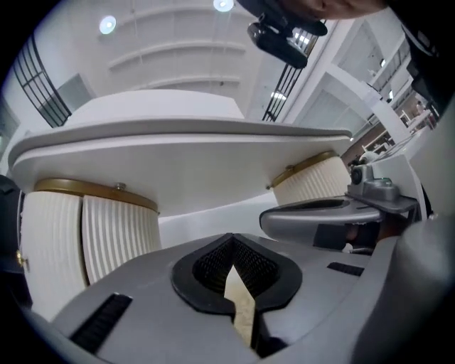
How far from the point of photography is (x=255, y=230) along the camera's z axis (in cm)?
60.2

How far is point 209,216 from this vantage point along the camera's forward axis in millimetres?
592

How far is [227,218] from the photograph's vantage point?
0.61 meters

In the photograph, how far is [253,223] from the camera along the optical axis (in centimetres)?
61.4

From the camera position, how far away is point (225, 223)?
1.959 feet

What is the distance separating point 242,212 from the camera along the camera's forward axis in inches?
24.80

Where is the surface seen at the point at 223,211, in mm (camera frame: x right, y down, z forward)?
(-46, 181, 621)

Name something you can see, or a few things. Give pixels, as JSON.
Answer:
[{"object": "gold band", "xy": [92, 190]}]

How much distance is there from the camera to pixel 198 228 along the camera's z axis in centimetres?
56.3

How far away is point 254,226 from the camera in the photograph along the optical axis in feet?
2.00
